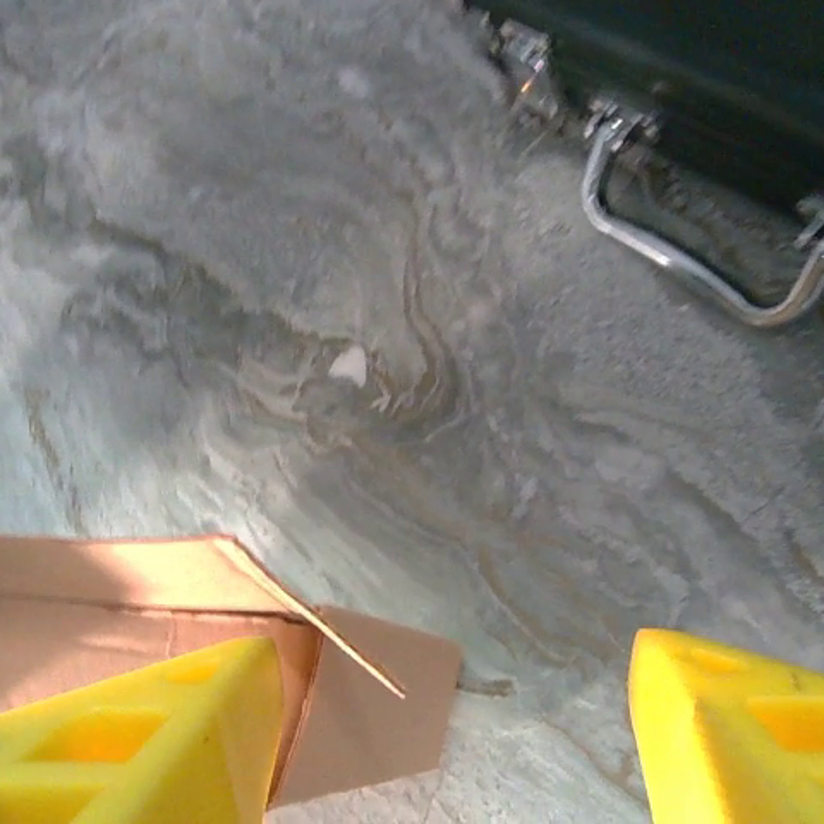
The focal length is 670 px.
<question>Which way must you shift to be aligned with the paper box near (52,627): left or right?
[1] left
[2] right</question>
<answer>[1]</answer>
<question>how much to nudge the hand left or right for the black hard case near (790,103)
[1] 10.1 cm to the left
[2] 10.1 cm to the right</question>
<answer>[2]</answer>
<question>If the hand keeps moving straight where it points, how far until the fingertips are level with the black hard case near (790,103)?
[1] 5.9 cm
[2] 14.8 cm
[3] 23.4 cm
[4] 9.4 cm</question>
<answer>[2]</answer>
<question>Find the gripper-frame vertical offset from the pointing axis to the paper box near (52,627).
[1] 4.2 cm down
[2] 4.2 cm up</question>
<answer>[1]</answer>
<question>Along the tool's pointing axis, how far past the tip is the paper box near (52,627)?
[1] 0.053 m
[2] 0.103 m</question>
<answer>[1]</answer>
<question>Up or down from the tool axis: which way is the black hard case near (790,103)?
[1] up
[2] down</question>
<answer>[1]</answer>
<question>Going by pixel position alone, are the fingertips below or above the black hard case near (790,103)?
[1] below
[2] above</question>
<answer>[1]</answer>
